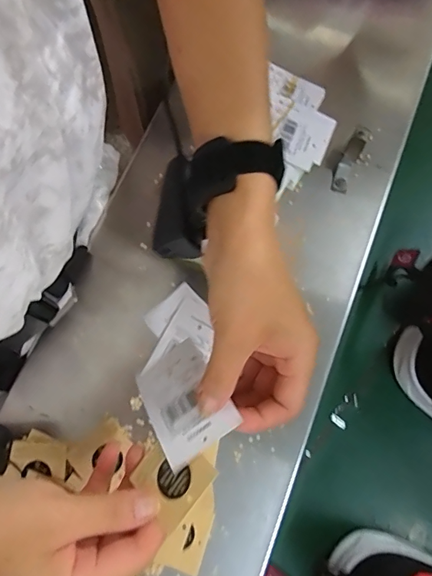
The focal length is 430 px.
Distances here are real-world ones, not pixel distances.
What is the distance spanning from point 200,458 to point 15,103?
20.0 cm

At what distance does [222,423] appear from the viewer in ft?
0.820

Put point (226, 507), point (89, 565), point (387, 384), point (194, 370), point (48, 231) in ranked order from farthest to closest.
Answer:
point (387, 384) > point (226, 507) > point (194, 370) > point (48, 231) > point (89, 565)

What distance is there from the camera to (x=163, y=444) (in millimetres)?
254

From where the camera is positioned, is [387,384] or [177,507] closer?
[177,507]

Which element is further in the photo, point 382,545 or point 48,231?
point 382,545

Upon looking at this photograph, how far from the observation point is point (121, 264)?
1.500ft

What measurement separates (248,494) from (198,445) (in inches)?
4.77

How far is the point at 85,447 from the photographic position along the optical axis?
0.339 metres

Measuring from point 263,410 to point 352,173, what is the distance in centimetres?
26.1

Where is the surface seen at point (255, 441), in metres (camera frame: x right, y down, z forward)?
(0.032, 0.123, 0.346)

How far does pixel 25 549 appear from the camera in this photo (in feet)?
0.691

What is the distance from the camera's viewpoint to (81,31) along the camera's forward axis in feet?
0.633

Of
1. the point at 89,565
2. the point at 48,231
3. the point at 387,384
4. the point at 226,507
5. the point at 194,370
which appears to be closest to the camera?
the point at 89,565

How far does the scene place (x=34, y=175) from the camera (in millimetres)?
206

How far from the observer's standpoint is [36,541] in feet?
0.692

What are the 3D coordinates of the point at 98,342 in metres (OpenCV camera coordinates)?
(-0.122, 0.057, 0.445)

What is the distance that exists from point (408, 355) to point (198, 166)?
0.770ft

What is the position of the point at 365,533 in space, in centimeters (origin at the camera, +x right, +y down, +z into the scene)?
(11.8, 19.4, 34.5)

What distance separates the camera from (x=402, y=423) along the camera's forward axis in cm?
38.5

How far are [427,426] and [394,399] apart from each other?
0.122ft

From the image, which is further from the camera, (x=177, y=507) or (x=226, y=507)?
(x=226, y=507)

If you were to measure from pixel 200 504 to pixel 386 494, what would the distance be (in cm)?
17.5
